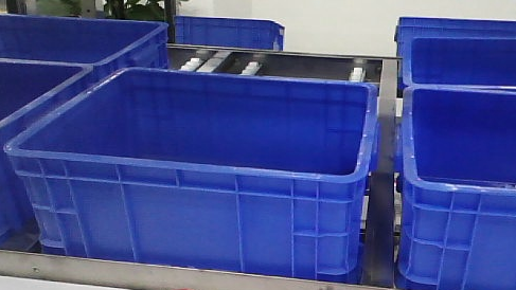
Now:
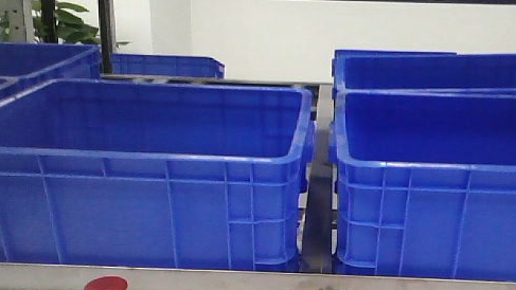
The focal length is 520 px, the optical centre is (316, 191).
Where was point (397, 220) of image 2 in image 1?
[463, 241]
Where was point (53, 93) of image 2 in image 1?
[125, 83]
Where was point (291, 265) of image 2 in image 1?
[353, 276]
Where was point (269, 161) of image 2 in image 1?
[336, 179]
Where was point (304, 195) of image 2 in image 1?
[366, 198]
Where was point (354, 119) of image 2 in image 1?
[421, 118]
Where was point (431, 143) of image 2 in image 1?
[501, 143]
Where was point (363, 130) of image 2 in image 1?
[430, 128]
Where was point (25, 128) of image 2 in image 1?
[101, 121]
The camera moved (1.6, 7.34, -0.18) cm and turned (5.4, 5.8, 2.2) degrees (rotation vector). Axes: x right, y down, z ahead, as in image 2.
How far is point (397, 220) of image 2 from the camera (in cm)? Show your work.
Same point in image 1: (463, 241)
Lens distortion: small
Without the rotation = (463, 241) rotated by (-5.4, -5.8, -2.2) degrees = (412, 285)
Shift in y = 285 − 220 = 65 px
Pixels from centre = 285 − 191 = 94 px
Depth = (focal length × move down − pixels from centre × move ahead) ÷ shift = (520 × 7.34 − 94 × (-0.18)) ÷ 65 = (3816.8 − (-16.92)) ÷ 65 = 3833.72 ÷ 65 = 59.0 cm
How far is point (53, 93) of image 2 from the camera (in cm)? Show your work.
Same point in image 1: (125, 83)
Lens distortion: small
Without the rotation = (125, 83) rotated by (-5.4, -5.8, -2.2) degrees = (63, 138)
Shift in y = 138 − 93 = 45 px
Pixels from centre = 138 − 191 = -53 px
Depth = (focal length × move down − pixels from centre × move ahead) ÷ shift = (520 × 7.34 − (-53) × (-0.18)) ÷ 45 = (3816.8 − 9.54) ÷ 45 = 3807.26 ÷ 45 = 84.6 cm
